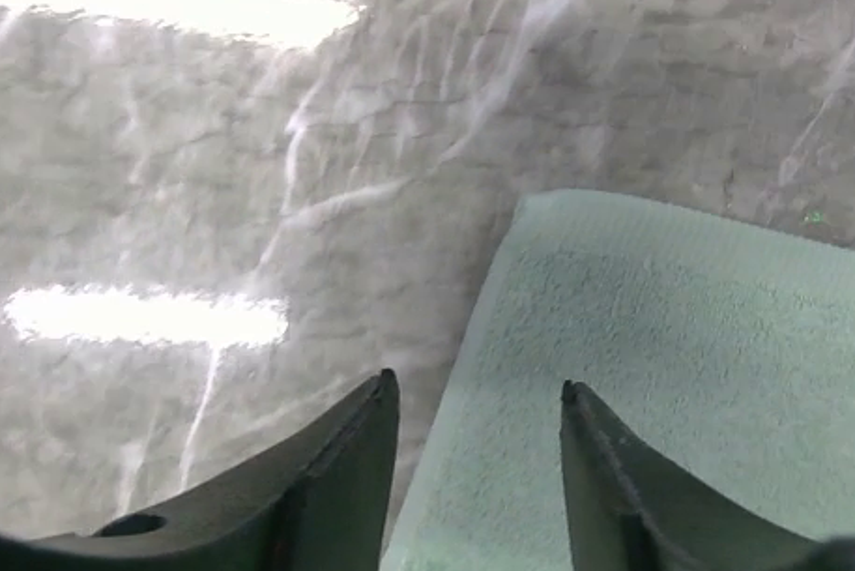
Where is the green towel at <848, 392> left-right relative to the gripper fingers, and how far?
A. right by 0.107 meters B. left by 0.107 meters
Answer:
A
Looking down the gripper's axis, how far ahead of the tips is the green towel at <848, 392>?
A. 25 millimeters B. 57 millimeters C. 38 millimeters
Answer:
C
